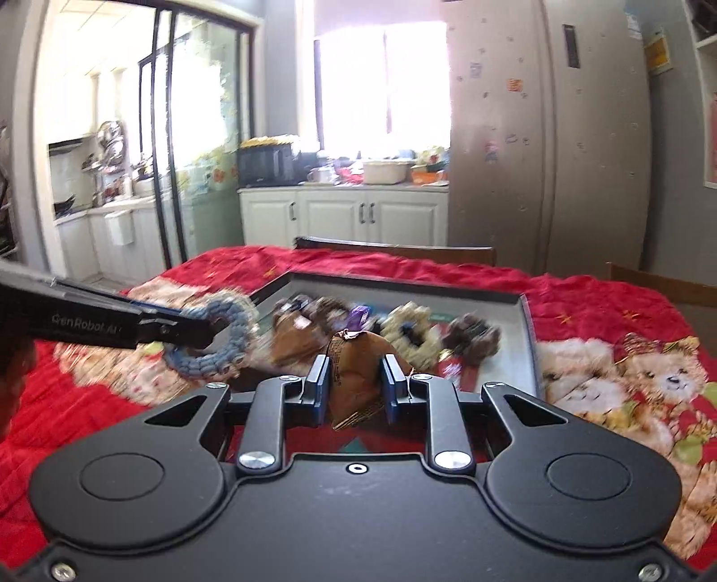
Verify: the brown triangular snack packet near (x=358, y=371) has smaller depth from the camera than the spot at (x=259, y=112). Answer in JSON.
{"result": true}

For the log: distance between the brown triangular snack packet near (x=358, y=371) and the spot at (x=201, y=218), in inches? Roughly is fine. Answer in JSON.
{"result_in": 87}

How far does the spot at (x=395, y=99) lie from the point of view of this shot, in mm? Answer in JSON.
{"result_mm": 1986}

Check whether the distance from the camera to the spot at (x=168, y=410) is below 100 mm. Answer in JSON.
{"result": true}

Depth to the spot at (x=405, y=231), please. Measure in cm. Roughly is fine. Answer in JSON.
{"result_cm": 179}

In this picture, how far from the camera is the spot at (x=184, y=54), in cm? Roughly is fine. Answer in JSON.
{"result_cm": 162}

